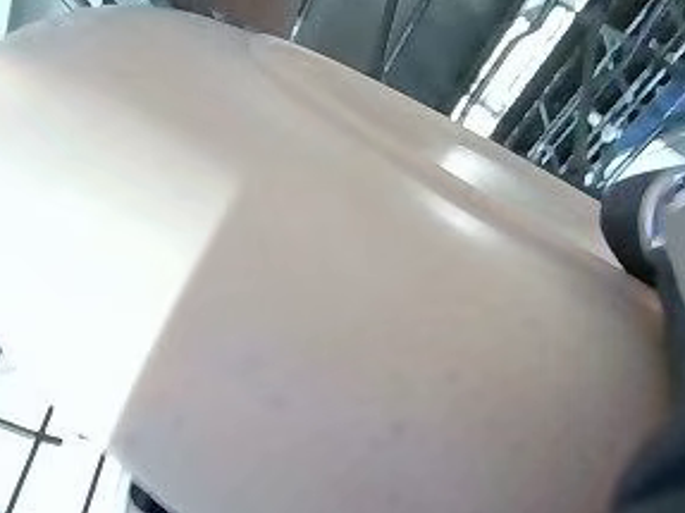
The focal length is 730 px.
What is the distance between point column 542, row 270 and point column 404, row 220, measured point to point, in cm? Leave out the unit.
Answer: 1.7
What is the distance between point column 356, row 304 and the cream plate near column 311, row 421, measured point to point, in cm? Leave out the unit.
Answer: 1.4
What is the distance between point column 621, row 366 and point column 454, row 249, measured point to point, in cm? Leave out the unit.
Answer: 2.2
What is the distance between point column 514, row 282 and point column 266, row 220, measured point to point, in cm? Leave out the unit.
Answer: 3.0
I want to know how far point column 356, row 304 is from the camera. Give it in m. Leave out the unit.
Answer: 0.082
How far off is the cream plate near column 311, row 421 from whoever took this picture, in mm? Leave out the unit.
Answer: 80
